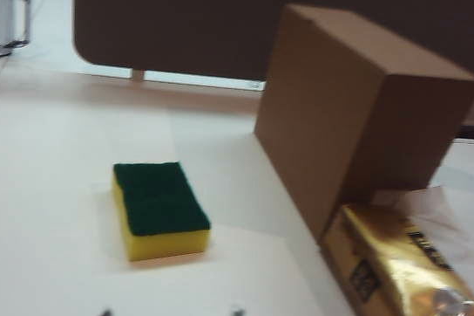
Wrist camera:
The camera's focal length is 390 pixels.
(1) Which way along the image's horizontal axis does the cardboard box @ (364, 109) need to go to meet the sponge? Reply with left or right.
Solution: Left.
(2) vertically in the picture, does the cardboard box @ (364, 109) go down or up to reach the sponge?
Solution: Down.
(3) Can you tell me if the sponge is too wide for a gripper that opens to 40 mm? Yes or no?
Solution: Yes.
